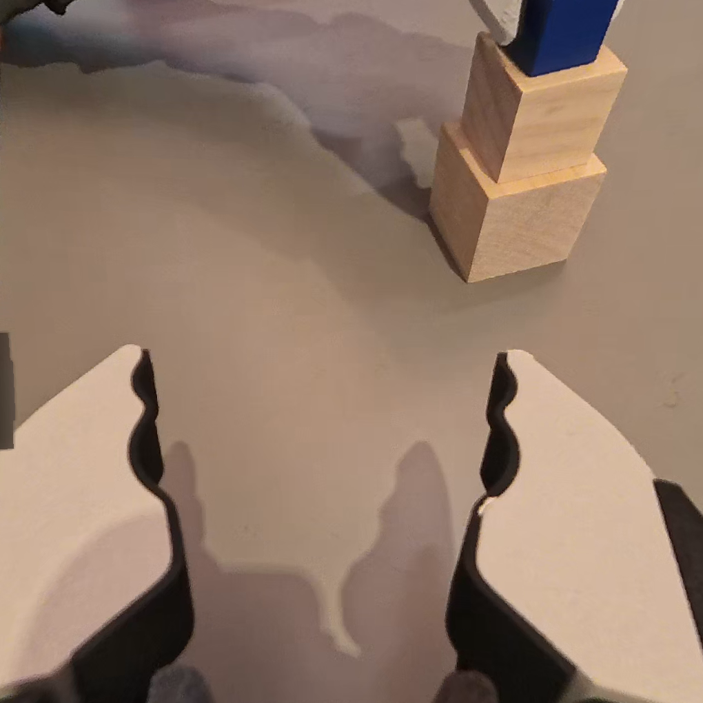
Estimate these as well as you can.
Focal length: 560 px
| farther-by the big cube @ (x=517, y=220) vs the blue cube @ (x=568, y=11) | 2.1in. |
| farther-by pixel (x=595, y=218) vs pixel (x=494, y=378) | 6.4in. |
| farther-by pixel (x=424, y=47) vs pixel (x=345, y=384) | 5.5in. |
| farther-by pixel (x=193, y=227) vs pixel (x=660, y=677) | 9.0in. |
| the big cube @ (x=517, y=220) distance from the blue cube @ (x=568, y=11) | 2.9in. |
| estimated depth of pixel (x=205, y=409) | 9.0in. |
